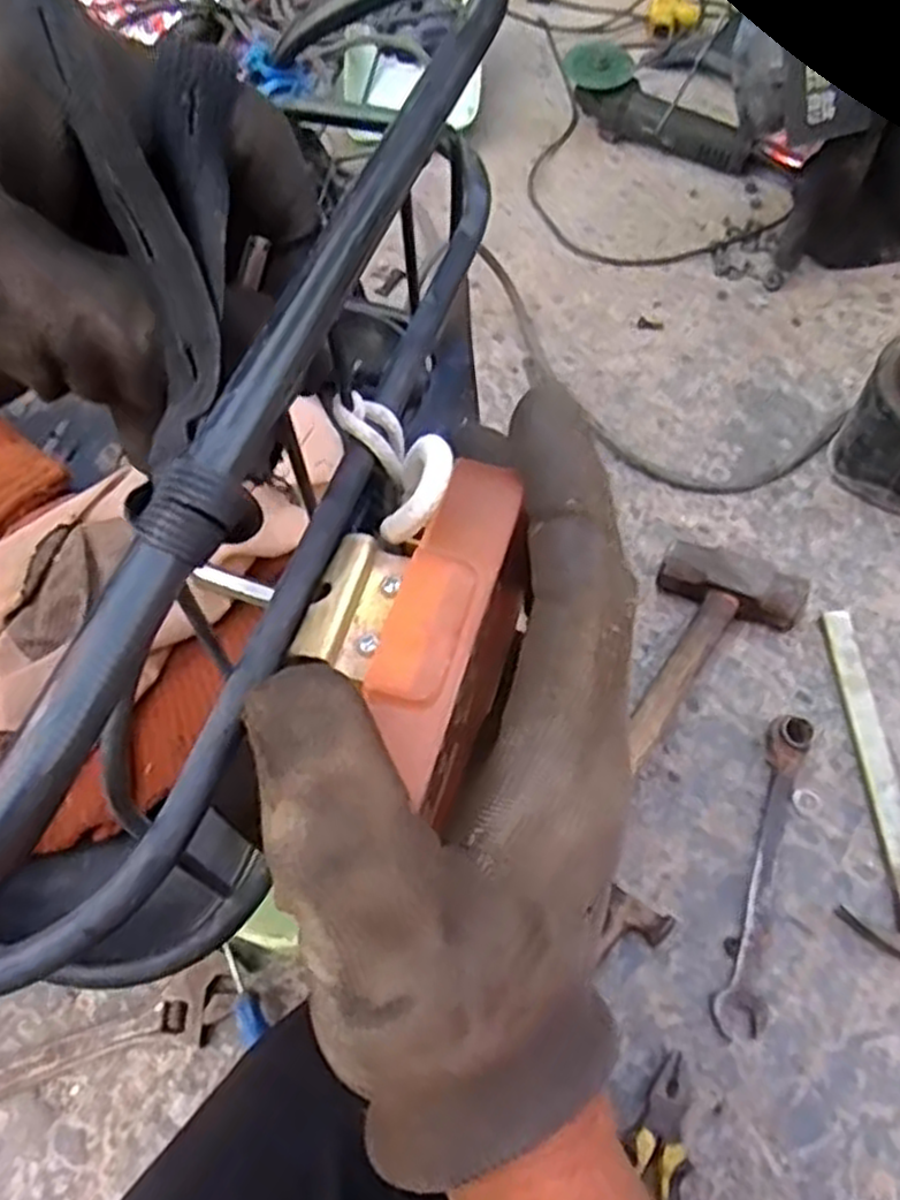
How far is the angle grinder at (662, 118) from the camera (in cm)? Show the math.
Edge pixels: (574, 94), (751, 144)
Physical size across the view ~ 26.7 cm
Apparent size = sqrt((751 - 574)**2 + (144 - 94)**2) = 184 px
Focal length ~ 850 px
Distance = focal length * physical size / apparent size = 850 * 26.7 / 184 = 123.3 cm
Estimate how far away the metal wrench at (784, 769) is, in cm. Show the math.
Edge pixels: (786, 715), (735, 1039)
Physical size across the view ~ 28.5 cm
Apparent size = sqrt((786 - 735)**2 + (1039 - 715)**2) = 328 px
Distance = focal length * physical size / apparent size = 850 * 28.5 / 328 = 73.9 cm
